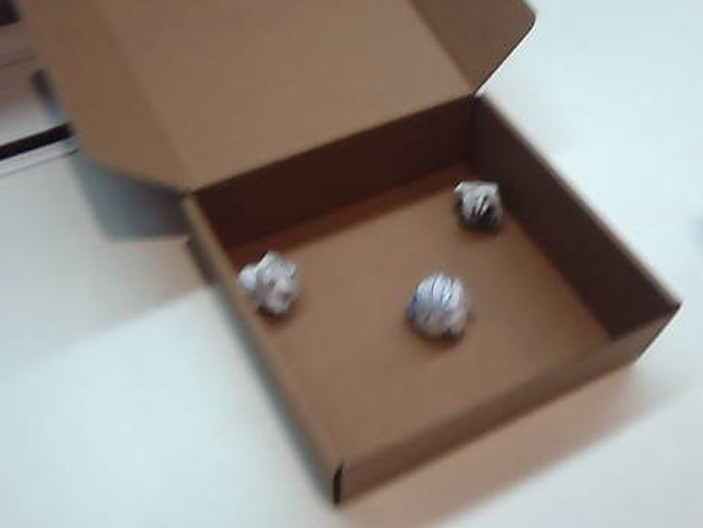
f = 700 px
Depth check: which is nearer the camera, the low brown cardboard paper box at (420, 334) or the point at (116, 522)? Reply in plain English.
The low brown cardboard paper box at (420, 334) and the point at (116, 522) differ in depth, and the closer of them is the point at (116, 522).
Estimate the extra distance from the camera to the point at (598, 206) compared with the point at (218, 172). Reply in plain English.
How much farther the point at (598, 206) is than the point at (218, 172) from the camera: 7.4cm.
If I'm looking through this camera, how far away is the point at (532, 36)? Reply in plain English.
Seen from the camera, the point at (532, 36) lies at a depth of 58.3cm.
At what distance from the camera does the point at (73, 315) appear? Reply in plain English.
The estimated depth of the point at (73, 315) from the camera is 42.0cm.
